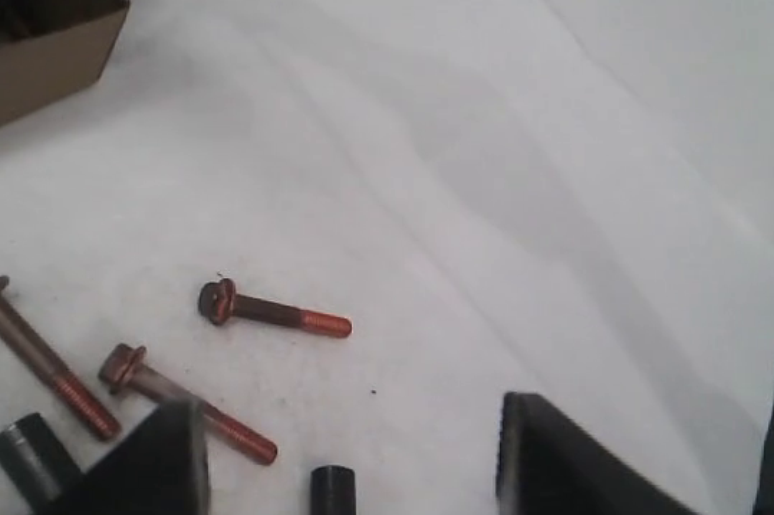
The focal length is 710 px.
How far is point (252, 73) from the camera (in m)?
0.389
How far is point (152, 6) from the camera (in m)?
0.376
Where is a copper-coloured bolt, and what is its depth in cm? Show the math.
Pixel: (122, 370)
Edge pixels: (106, 360), (256, 431)
Size in the image = √((256 − 106)² + (431 − 360)²) = 166 px
True size ≈ 6.3 cm
Depth = focal length × true size / size in the image = 710 × 6.3 / 166 = 26.9 cm
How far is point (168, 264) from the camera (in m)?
0.299
